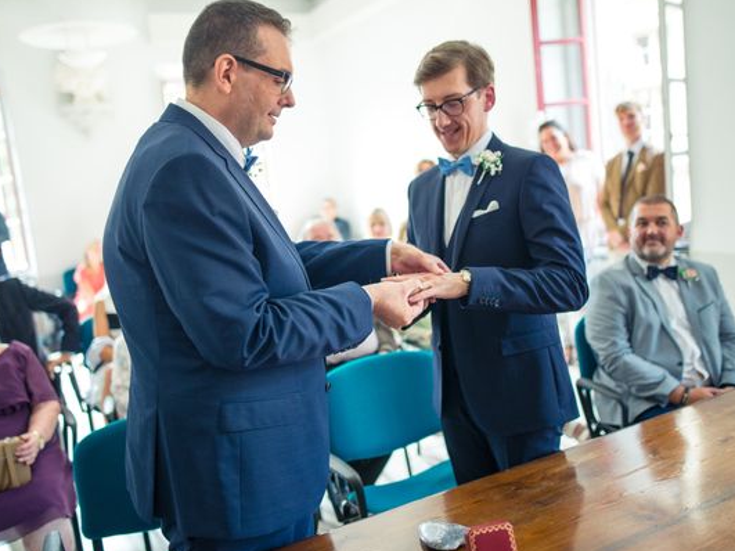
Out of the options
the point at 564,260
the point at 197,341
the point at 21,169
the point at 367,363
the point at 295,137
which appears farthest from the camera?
the point at 295,137

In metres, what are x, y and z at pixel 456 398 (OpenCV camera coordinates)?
(0.26, 0.35, 2.02)

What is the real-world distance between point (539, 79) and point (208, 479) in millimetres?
5237

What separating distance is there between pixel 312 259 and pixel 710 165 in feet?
11.3

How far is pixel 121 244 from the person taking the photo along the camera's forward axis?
1336mm

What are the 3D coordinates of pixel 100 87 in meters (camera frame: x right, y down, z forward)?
(-3.27, -2.29, 8.58)

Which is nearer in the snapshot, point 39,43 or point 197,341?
point 197,341

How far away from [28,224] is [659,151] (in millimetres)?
7184

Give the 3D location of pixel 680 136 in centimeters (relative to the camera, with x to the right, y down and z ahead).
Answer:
(201, -89, 449)

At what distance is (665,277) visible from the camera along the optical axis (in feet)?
9.79

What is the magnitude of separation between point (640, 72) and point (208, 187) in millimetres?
6592

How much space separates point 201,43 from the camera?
4.62 feet

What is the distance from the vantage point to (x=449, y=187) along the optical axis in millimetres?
2091

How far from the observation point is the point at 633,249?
306 cm

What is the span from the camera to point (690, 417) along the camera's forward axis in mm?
1856

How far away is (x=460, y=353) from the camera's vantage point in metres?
1.95

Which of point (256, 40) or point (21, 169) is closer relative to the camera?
point (256, 40)

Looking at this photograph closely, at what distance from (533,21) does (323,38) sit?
4.53 m

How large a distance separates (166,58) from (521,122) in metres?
5.06

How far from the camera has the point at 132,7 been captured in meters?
8.83

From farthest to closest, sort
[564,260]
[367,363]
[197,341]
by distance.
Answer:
[367,363], [564,260], [197,341]

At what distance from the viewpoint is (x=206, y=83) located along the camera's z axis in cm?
142
